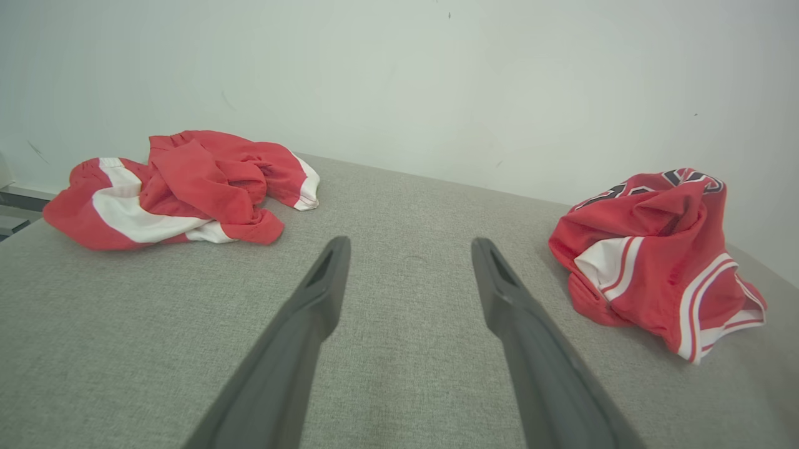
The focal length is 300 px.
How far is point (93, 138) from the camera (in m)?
0.636
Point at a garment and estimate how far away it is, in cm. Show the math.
Position in the image: (637, 241)
Edge pixels: (623, 182), (696, 363)
Apparent span = sqrt((696 - 623)**2 + (363 - 182)**2) = 195 px
Real span ~ 18.1 cm
Distance = focal length * real span / apparent span = 300 * 18.1 / 195 = 27.8 cm
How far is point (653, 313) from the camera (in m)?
0.251
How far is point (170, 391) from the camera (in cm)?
17.0
